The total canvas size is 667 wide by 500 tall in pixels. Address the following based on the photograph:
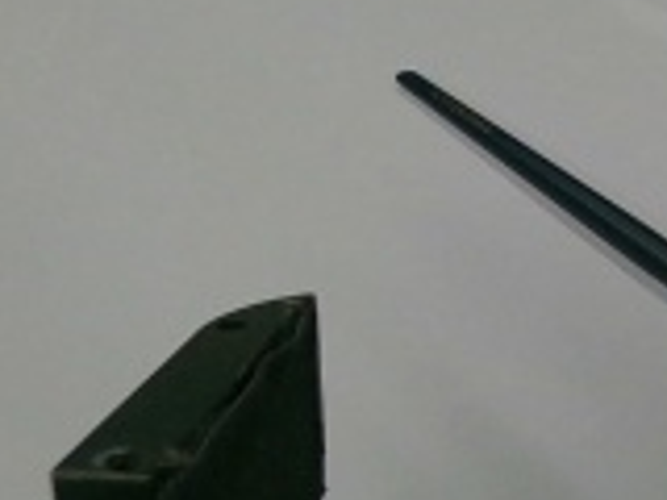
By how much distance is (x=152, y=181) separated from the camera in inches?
9.88

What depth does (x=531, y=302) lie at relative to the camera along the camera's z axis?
19.4 cm

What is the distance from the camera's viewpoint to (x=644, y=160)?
0.213 m

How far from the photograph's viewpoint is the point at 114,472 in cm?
6.9

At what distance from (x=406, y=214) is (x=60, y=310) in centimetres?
8.2

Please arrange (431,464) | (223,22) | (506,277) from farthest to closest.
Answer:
(223,22), (506,277), (431,464)

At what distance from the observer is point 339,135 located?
24.5 centimetres

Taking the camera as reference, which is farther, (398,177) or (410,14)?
(410,14)

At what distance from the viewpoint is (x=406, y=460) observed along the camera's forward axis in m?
0.177

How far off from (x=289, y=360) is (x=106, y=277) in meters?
0.150

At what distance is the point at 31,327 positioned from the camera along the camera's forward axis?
0.744 feet

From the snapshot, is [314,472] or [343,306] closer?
[314,472]

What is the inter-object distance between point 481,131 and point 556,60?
0.037 m

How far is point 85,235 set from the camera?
0.243 metres

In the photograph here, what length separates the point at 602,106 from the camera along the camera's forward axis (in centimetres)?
23.0

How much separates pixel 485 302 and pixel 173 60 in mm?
135

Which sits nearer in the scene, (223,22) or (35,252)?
(35,252)

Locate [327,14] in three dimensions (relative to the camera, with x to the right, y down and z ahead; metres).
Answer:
(0.000, -0.071, 0.284)

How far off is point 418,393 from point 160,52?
15.1 centimetres

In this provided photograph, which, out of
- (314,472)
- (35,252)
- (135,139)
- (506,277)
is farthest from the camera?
(135,139)

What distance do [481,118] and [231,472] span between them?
171 mm

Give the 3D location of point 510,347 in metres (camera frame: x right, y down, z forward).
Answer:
(0.037, 0.021, 0.188)

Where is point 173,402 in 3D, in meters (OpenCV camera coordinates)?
(-0.013, 0.013, 0.079)
